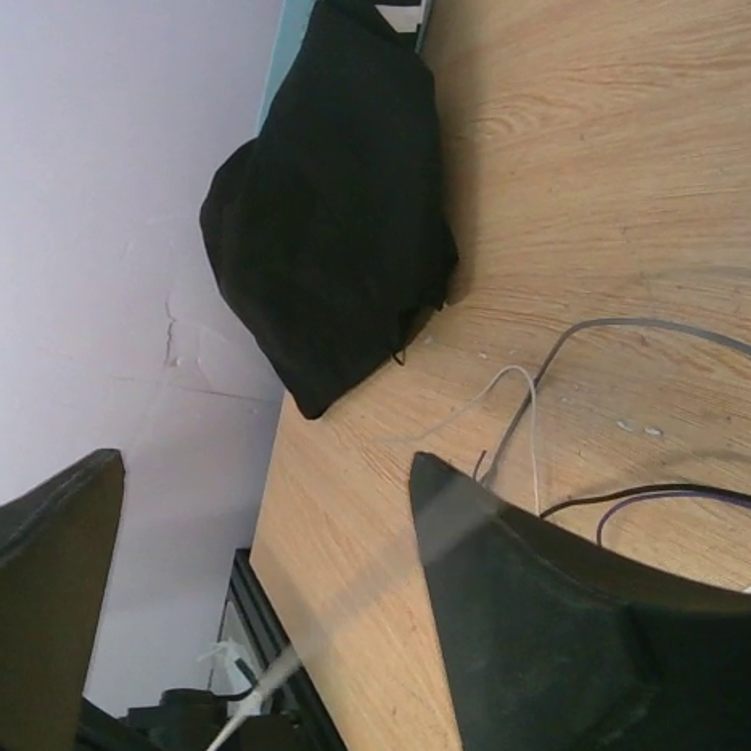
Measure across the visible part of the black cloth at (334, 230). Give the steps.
Actual size ≈ 26.8 cm
Endpoints: (263, 350), (429, 72)
Size in pixels = √((429 - 263)² + (350 - 72)²) = 324 px
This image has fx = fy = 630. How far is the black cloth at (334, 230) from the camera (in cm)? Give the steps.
Distance from the camera = focal length × actual size / size in pixels = 630 × 26.8 / 324 = 52.1 cm
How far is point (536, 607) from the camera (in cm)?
8.1
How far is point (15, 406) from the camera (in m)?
0.71
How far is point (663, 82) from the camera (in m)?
0.29
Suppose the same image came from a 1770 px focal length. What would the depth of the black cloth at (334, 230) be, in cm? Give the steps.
Distance from the camera = focal length × actual size / size in pixels = 1770 × 26.8 / 324 = 146.4 cm
